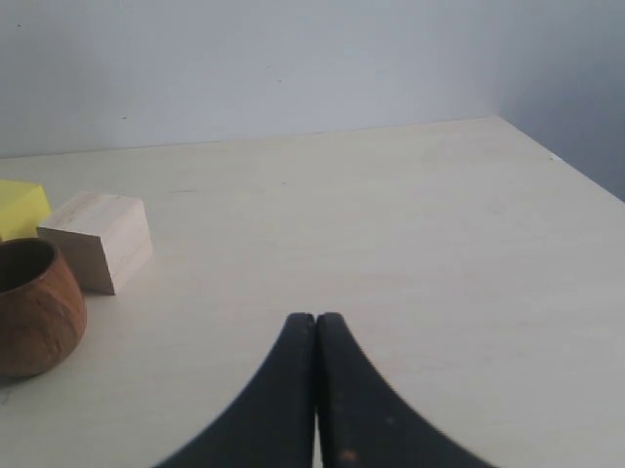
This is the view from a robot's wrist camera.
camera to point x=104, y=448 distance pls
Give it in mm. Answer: Estimated at 279 mm.
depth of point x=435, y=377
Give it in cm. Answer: Depth: 32.0 cm.
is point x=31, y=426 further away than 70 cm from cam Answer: no
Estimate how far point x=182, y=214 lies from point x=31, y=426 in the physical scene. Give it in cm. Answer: It's about 25.5 cm.
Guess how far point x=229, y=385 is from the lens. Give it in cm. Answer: Roughly 31.8 cm from the viewpoint.
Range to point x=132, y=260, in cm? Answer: Approximately 41.7 cm.
